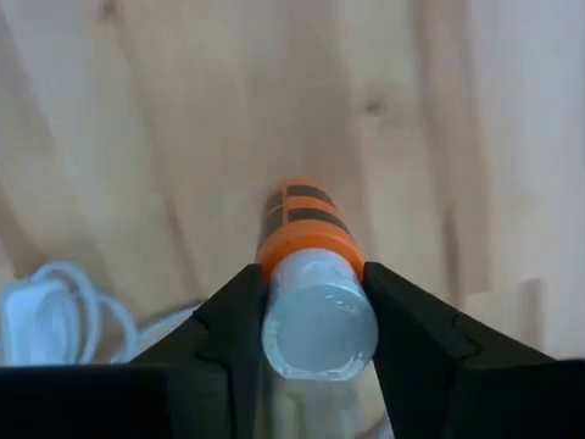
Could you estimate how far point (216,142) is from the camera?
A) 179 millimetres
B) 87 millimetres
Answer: A) 179 millimetres
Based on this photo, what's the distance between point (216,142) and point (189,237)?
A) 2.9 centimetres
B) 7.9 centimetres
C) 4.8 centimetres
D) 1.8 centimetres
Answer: C) 4.8 centimetres
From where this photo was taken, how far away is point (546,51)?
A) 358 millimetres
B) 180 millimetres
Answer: B) 180 millimetres
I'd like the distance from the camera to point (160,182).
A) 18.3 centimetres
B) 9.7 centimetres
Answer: A) 18.3 centimetres
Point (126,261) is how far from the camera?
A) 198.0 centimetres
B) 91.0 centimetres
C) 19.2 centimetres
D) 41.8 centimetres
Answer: C) 19.2 centimetres
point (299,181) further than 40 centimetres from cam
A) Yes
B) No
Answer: B) No
